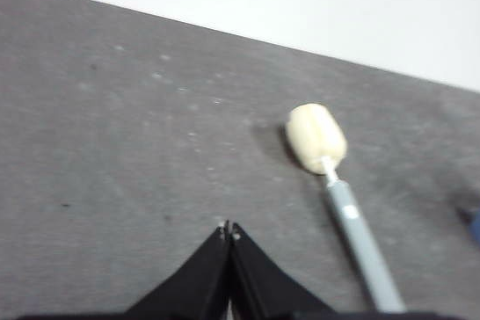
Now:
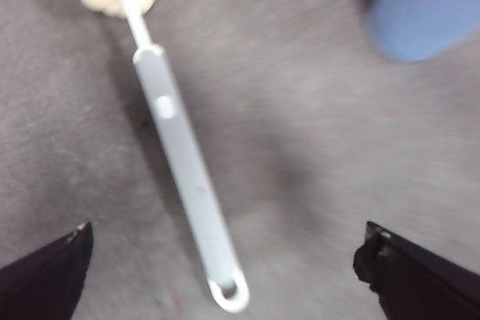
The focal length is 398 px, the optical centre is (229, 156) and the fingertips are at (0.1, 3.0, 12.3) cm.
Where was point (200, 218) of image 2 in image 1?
[379, 280]
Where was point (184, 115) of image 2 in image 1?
[363, 220]
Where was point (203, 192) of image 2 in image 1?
[380, 266]
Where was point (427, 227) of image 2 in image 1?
out of view
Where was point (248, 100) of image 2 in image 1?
[394, 238]
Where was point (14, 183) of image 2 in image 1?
[242, 223]
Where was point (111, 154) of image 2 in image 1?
[304, 231]
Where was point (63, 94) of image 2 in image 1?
[274, 192]
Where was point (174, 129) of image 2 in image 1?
[357, 225]
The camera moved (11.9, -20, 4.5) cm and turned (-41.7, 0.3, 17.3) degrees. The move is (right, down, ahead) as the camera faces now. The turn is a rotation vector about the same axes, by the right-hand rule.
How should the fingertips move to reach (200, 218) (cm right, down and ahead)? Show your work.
In image 1: (379, 280)
Lens distortion: small
With the camera's turn undone = (379, 280) rotated by (41.7, -0.3, -17.3) degrees = (375, -78)
Shift in y = -78 - 218 = -296 px
Pixels from centre = -78 - 156 = -234 px
Depth = (focal length · move down - pixels from centre · move ahead) / shift = (398 · (-20) - (-234) · 4.5) / (-296) = (-7960 - (-1053)) / (-296) = -6907 / (-296) = 23.3 cm
Right of the camera = (x - centre x) · depth / focal length = (200 - 229) · 23.3 / 398 = -1.7 cm
Down from the camera = (y - centre y) · depth / focal length = (218 - 156) · 23.3 / 398 = 3.6 cm
Offset = (right, down, depth) - fingertips = (-1.7, 3.6, 23.3) - (0.1, 3.0, 12.3) = (-1.8, 0.6, 11.0) cm
Between the fingers? no
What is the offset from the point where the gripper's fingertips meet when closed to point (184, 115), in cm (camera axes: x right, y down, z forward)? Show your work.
In image 1: (363, 220)
Lens distortion: small
With the camera's turn undone = (363, 220) rotated by (41.7, -0.3, -17.3) degrees = (353, -151)
Shift in y = -151 - 115 = -266 px
Pixels from centre = -151 - 156 = -307 px
Depth = (focal length · move down - pixels from centre · move ahead) / shift = (398 · (-20) - (-307) · 4.5) / (-266) = (-7960 - (-1381.5)) / (-266) = -6578.5 / (-266) = 24.7 cm
Right of the camera = (x - centre x) · depth / focal length = (184 - 229) · 24.7 / 398 = -2.8 cm
Down from the camera = (y - centre y) · depth / focal length = (115 - 156) · 24.7 / 398 = -2.5 cm
Offset = (right, down, depth) - fingertips = (-2.8, -2.5, 24.7) - (0.1, 3.0, 12.3) = (-2.9, -5.5, 12.4) cm
Between the fingers? no
